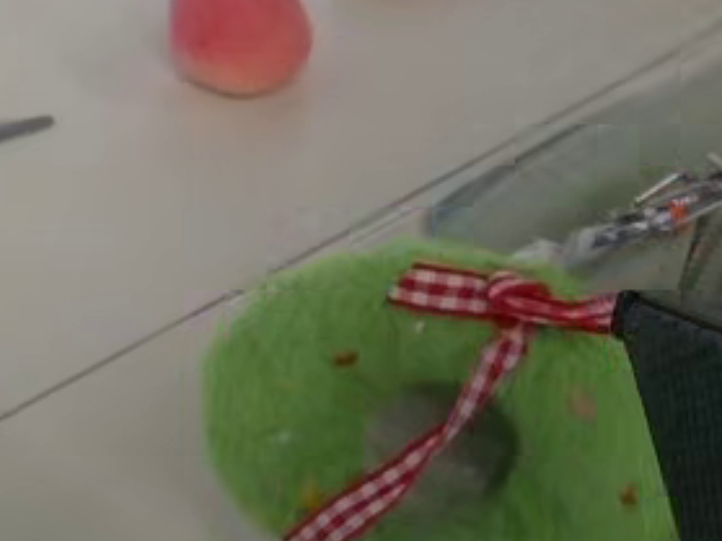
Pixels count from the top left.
Prompt: closer to camera: the green plush keychain at pixel <443, 433> or the point at <697, 355>?
Response: point at <697, 355>

Prompt: What's the depth of the point at <578, 262> in this frame (centimetres)? Leave out the unit.
Response: 16.8

Prompt: Tell me how far into the scene the point at <399, 254> sits, measured from the camera. Measure in centimetres. Leave out the unit.
Response: 15.6

Prompt: The point at <500, 309> or the point at <373, 192>, farther from camera?
Response: point at <373, 192>

Prompt: From the point at <712, 221>, how far is the green plush keychain at pixel <443, 433> (centimetres)? Leave out the unit.
Response: 5.4

Prompt: How far into the scene is the point at <712, 221>, counting from the camera (centimetres)? Leave out the unit.
Response: 17.0

